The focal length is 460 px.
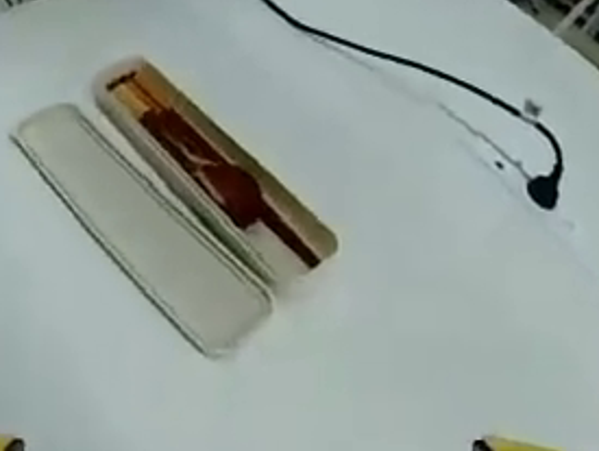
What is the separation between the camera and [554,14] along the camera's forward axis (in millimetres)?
3670

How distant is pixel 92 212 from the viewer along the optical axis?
0.283 metres

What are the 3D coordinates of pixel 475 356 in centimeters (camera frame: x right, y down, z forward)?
(12.4, 8.8, 29.3)

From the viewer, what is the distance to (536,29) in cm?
81.1

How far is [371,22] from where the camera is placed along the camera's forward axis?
56.4 centimetres

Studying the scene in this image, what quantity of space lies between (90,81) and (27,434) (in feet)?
0.978

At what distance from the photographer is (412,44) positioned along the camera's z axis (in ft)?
1.827

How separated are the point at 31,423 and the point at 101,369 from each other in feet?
0.166

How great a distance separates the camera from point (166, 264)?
0.275 metres

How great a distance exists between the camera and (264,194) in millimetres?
306

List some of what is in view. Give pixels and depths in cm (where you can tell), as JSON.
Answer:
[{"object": "white table", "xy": [432, 299], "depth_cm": 31.2}, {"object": "cutlery case", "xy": [218, 173], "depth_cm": 31.0}, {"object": "black cable", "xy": [547, 190]}]

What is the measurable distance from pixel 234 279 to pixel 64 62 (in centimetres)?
27.6

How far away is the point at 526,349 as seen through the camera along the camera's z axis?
0.308m

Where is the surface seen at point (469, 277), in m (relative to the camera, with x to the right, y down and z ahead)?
(0.131, 0.038, 0.335)

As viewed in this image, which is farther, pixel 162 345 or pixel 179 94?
pixel 179 94

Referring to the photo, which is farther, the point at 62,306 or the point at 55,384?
the point at 62,306

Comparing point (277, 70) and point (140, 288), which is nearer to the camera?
point (140, 288)

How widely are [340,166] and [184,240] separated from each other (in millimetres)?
147
